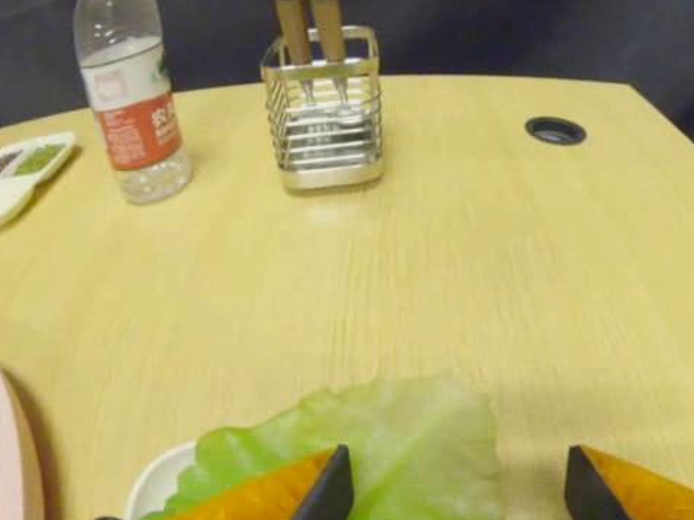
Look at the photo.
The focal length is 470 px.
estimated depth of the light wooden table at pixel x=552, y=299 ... 0.243 m
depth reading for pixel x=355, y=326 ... 0.245 m
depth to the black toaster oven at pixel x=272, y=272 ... no black toaster oven in view
